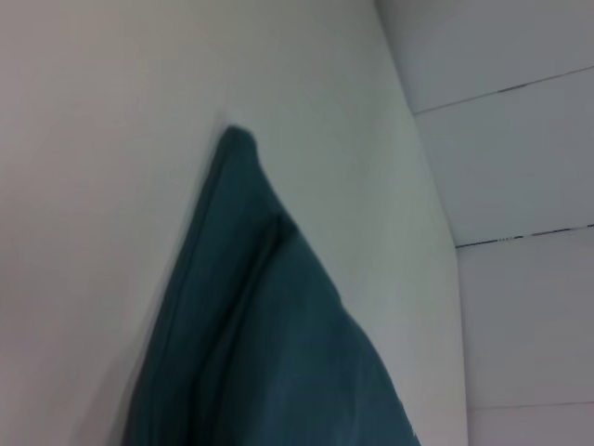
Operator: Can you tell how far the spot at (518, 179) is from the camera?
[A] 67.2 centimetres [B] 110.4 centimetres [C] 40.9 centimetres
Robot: [B]
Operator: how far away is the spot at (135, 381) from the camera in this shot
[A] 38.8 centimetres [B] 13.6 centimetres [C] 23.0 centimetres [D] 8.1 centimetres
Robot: [C]
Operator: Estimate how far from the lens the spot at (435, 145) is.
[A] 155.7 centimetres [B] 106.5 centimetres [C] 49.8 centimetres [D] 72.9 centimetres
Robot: [B]
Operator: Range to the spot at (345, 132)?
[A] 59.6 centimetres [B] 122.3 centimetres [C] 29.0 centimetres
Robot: [A]
